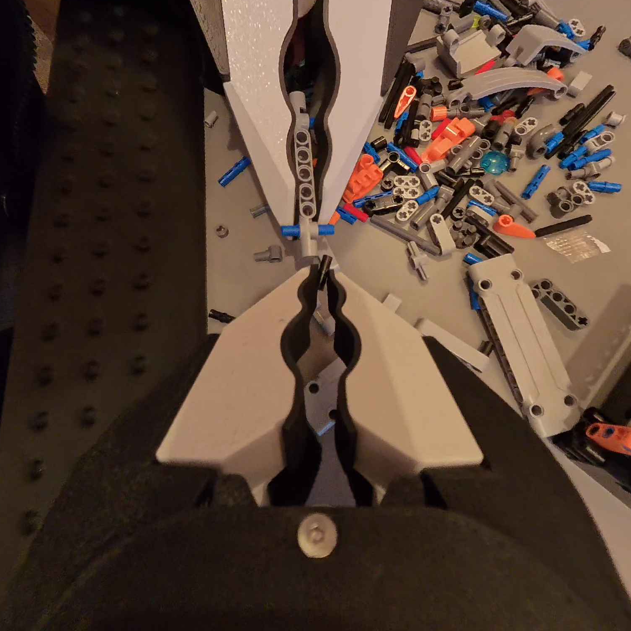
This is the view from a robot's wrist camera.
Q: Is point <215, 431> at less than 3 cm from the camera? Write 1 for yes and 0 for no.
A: 0
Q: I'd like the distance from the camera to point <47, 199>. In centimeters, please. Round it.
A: 19 cm
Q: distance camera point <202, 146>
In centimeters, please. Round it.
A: 21 cm
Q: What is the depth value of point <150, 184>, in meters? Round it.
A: 0.19 m
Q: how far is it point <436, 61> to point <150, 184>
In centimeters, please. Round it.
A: 20 cm
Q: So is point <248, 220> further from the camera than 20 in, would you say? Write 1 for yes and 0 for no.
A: 0
